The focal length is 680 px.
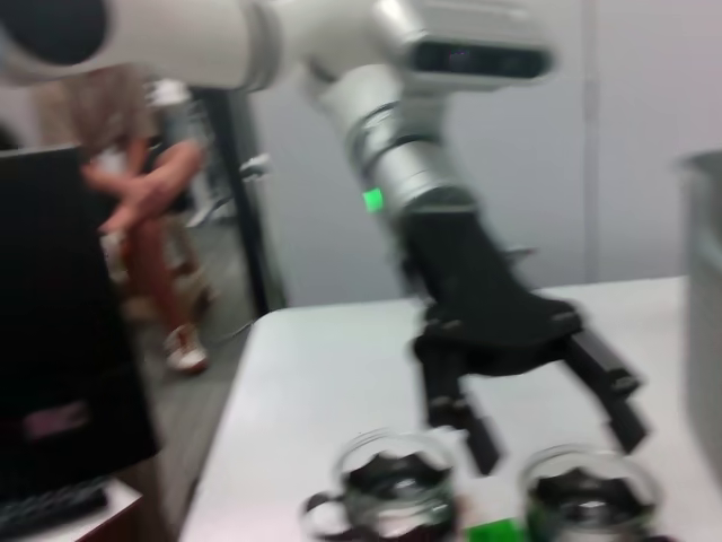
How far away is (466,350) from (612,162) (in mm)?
561

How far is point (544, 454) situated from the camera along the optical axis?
48.9cm

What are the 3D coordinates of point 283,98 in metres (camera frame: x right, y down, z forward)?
(-0.100, -0.210, 0.814)

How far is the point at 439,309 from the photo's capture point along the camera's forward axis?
0.312m

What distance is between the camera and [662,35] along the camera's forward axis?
2.404 feet

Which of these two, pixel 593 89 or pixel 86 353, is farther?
pixel 593 89

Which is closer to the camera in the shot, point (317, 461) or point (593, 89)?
point (317, 461)

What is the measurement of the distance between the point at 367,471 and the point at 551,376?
0.713 feet

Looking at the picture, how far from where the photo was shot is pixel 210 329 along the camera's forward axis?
2456 millimetres

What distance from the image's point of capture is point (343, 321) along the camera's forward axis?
2.374 ft

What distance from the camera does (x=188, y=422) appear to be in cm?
191.2

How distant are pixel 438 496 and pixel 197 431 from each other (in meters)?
1.564

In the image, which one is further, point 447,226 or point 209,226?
point 209,226

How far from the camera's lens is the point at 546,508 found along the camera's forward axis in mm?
395

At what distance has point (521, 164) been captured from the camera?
31.64 inches

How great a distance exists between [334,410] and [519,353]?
0.945ft

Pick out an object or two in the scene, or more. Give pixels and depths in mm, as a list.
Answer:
- teacup (587,497): 404 mm

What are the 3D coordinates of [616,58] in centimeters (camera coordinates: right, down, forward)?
(26.9, -23.5, 74.7)
